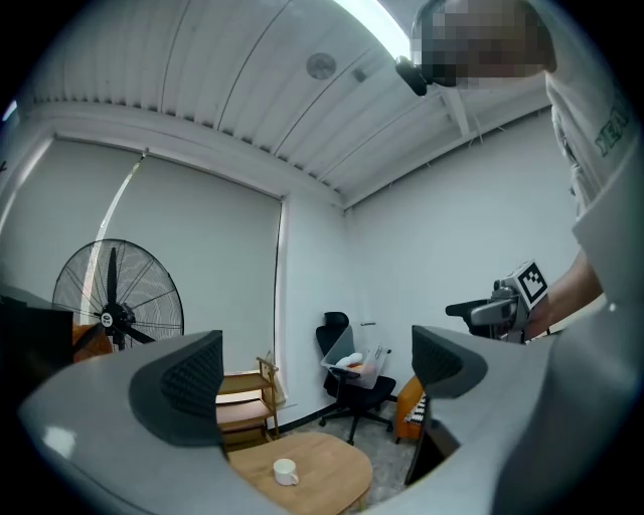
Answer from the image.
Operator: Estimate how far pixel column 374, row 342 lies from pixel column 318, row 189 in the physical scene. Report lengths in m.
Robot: 2.15
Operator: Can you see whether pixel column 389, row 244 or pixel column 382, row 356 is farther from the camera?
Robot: pixel column 389, row 244
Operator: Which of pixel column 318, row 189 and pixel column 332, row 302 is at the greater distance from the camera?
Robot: pixel column 318, row 189
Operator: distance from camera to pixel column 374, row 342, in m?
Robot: 1.69
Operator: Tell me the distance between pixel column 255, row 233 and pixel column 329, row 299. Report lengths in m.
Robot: 1.10
